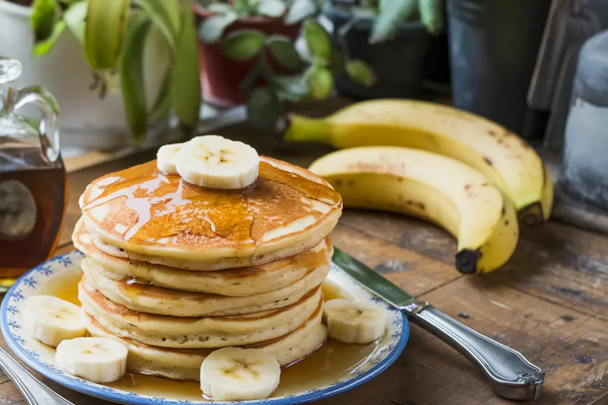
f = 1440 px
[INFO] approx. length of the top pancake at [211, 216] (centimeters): 12.6
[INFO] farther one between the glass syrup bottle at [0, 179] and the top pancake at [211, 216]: glass syrup bottle
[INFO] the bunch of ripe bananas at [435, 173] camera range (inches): 36.3
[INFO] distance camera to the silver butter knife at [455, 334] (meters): 0.746
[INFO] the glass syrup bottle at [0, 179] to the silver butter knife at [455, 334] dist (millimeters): 270
